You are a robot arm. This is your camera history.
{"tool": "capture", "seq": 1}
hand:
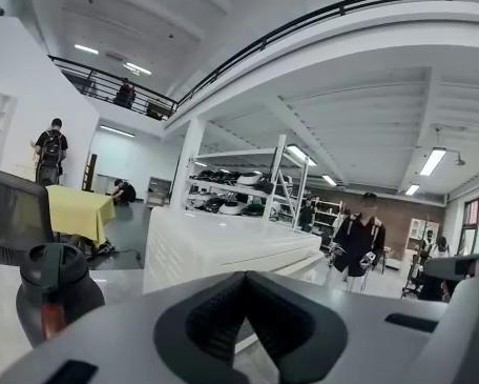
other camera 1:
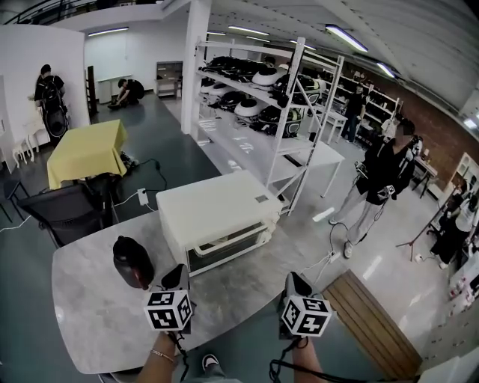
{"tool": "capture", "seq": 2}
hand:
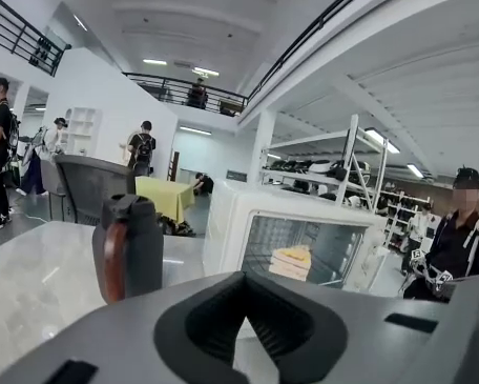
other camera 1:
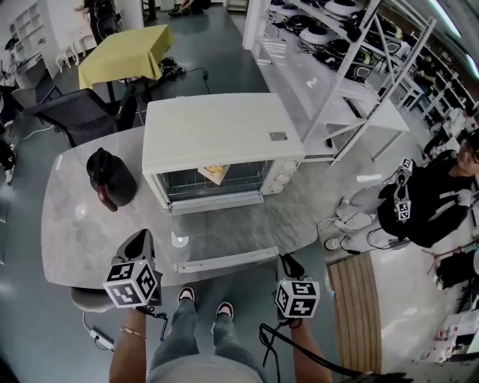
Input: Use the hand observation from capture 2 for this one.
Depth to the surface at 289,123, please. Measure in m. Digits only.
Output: 3.51
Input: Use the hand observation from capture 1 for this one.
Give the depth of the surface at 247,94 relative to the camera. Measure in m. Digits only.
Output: 1.83
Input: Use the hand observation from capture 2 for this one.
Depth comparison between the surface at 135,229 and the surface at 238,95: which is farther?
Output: surface at 238,95
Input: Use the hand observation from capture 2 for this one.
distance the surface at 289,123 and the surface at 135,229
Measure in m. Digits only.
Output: 3.92
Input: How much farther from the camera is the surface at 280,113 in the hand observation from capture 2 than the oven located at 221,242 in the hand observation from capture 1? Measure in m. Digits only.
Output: 3.16
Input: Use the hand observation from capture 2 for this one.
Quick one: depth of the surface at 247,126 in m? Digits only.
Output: 4.29
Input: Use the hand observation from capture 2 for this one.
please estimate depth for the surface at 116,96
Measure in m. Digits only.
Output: 2.75
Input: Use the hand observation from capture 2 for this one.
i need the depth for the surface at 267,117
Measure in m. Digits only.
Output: 2.85
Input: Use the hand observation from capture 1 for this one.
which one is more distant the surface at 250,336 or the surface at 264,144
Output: surface at 264,144
